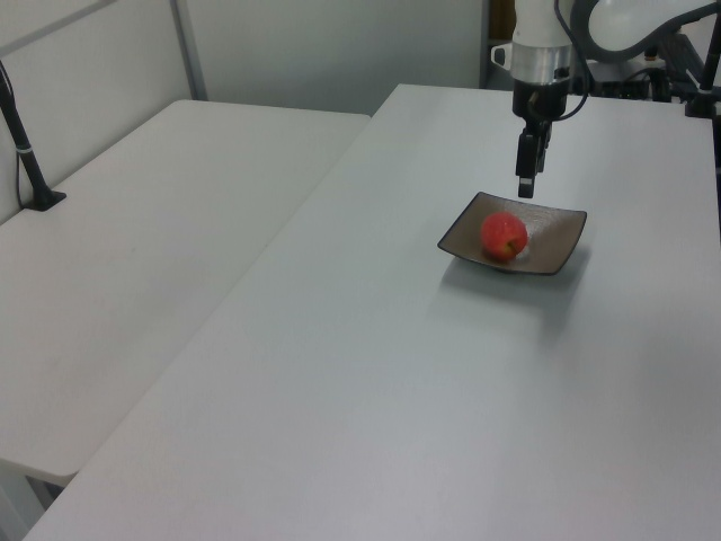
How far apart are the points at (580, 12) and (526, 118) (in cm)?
18.9
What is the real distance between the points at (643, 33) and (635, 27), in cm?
1.3
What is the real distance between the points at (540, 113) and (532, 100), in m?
0.02
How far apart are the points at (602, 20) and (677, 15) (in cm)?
8.1
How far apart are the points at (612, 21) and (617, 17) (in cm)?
0.7
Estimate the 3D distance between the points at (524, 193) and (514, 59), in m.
0.19
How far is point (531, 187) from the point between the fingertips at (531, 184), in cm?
5.3
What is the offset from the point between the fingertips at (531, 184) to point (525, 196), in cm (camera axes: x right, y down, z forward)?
-2.0, 2.4, -4.5
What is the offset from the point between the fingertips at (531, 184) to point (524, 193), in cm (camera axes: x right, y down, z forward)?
-2.2, 1.9, -4.8
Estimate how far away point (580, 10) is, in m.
0.80
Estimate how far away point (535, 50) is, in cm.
90.7
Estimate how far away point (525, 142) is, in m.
0.95
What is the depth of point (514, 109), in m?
0.98
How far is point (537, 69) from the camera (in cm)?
91.9
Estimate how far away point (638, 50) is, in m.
0.80
